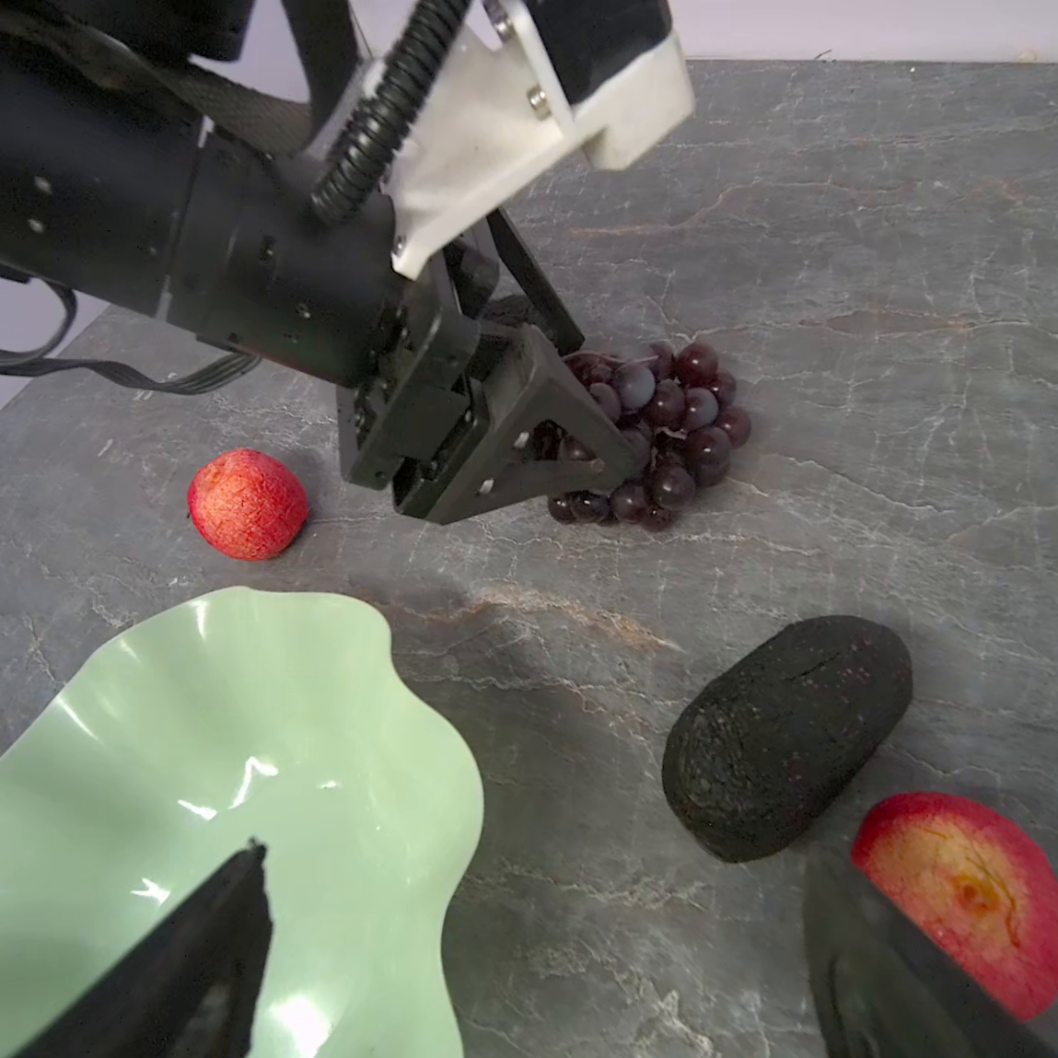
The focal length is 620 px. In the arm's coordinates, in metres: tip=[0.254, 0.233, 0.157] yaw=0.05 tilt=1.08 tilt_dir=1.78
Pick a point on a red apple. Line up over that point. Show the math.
Red apple: pixel (969, 877)
Going straight down, the gripper lands at: (653, 934)
Gap right in the image ≈ 0.087 m
Gap up in the image ≈ 0.008 m
Image right, in the arm's axes = (cos(yaw), sin(yaw)) = (cos(0.05), sin(0.05)) = (0.999, 0.050)
Image up, in the arm's axes = (-sin(yaw), cos(yaw)) = (-0.050, 0.999)
Move = gap right · image right + gap up · image up = 0.087 · (0.999, 0.050) + 0.008 · (-0.050, 0.999) = (0.087, 0.012) m
Goal = tip + move = (0.254, 0.233) + (0.087, 0.012) = (0.341, 0.245) m
Distance to move = √(0.087² + 0.012²) = 0.088 m
Lined up to begin with (within 0.02 m)? 0.088 ≥ 0.02, so no
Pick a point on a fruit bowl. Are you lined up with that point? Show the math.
Fruit bowl: pixel (238, 723)
Going straight down, the gripper lands at: (653, 934)
Gap right in the image ≈ -0.170 m
Gap up in the image ≈ 0.078 m
Image right, in the arm's axes = (cos(yaw), sin(yaw)) = (cos(0.05), sin(0.05)) = (0.999, 0.050)
Image up, in the arm's axes = (-sin(yaw), cos(yaw)) = (-0.050, 0.999)
Move = gap right · image right + gap up · image up = -0.170 · (0.999, 0.050) + 0.078 · (-0.050, 0.999) = (-0.174, 0.069) m
Goal = tip + move = (0.254, 0.233) + (-0.174, 0.069) = (0.080, 0.302) m
Distance to move = √((-0.174)² + 0.069²) = 0.187 m
Lined up (within 0.02 m)? 0.187 ≥ 0.02, so no
